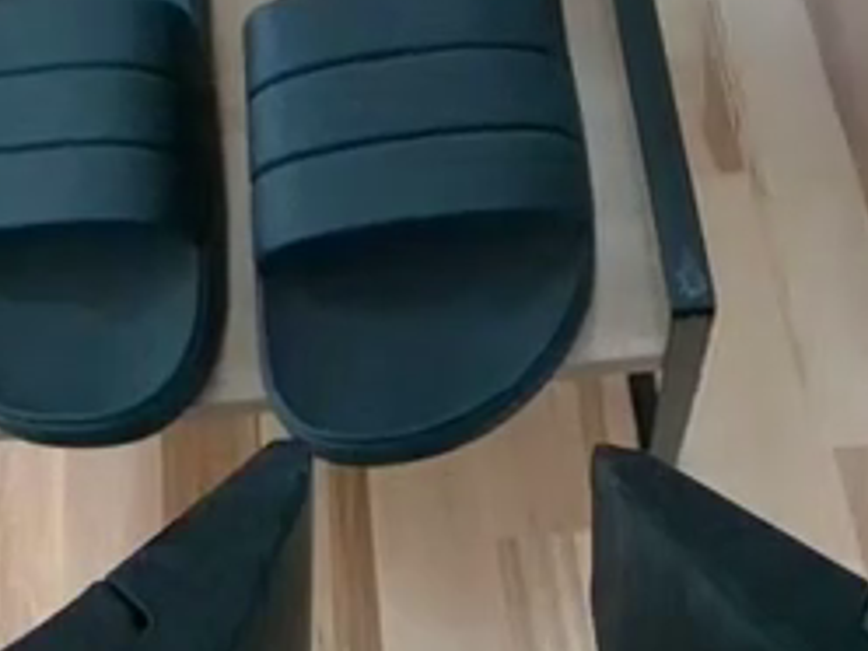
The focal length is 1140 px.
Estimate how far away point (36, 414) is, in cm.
31.6
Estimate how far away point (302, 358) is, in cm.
30.6
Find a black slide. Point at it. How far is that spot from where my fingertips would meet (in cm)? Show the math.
Where the fingertips would meet: pixel (469, 502), depth ≈ 11.0 cm
Black slide: pixel (414, 117), depth ≈ 29.5 cm
Forward = object depth − fingertip depth = 29.5 − 11.0 = 18.5 cm
Right of the fingertips ≈ 0.3 cm
Down from the fingertips ≈ -6.8 cm
Straight-line distance = √(forward² + right² + down²) = √(18.5² + 0.3² + (-6.8)²) = 19.7 cm
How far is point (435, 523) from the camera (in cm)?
45.4
